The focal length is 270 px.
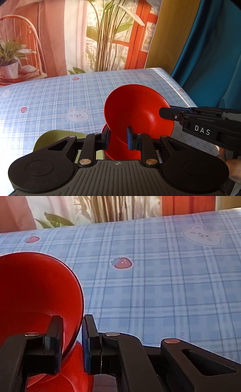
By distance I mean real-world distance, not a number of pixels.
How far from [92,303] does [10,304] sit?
0.155m

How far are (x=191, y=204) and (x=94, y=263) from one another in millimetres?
229

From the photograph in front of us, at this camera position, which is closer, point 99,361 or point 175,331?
point 99,361

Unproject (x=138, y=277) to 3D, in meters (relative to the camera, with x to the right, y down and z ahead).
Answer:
(0.024, -0.022, 0.370)

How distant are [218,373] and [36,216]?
0.577 m

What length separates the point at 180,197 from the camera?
0.482 m

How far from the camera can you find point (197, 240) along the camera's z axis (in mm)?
406

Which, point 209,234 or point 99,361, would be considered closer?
point 99,361

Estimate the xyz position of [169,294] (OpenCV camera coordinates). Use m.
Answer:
(0.061, 0.001, 0.342)

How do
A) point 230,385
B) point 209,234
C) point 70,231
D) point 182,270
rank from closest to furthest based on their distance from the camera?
point 230,385 → point 182,270 → point 209,234 → point 70,231

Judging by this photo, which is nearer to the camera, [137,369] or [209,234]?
[137,369]

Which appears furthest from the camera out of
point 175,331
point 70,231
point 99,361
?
point 70,231

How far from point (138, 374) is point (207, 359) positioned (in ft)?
0.079

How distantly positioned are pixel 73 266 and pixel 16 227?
0.297 meters

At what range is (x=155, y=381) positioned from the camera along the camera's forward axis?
0.071m

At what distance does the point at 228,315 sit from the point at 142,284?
0.390 ft

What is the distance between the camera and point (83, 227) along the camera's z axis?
0.483 m

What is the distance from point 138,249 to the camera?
409 mm

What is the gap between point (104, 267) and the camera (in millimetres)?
390

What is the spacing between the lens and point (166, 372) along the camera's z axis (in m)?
0.089

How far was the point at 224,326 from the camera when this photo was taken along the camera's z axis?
0.977 feet

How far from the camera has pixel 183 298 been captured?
1.100 feet

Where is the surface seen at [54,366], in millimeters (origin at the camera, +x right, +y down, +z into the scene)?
(-23, 27, 97)
